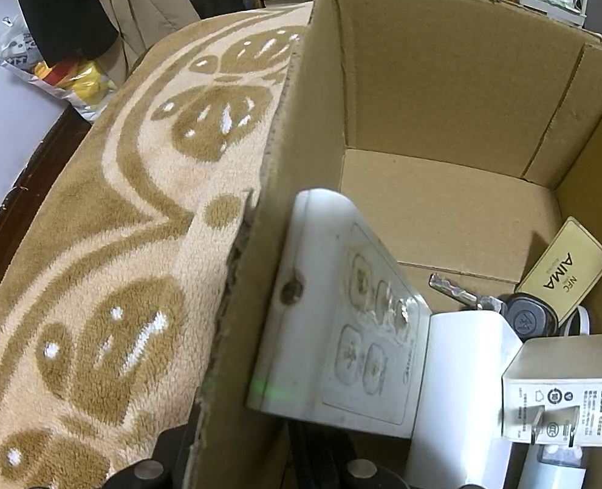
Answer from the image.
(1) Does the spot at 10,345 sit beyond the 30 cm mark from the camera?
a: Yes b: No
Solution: b
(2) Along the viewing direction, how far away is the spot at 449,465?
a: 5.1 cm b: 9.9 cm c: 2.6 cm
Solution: b
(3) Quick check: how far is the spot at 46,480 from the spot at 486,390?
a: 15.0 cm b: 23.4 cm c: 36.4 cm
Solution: b
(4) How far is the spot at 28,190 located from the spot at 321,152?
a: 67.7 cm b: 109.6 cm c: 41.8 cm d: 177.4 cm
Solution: b
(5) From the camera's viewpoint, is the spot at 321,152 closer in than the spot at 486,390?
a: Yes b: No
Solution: b
